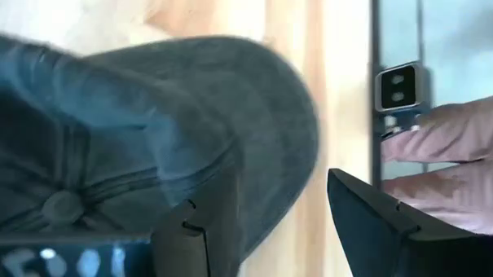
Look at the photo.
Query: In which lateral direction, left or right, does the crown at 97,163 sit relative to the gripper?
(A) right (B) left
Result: (B)
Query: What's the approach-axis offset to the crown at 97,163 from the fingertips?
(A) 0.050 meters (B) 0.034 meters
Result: (B)
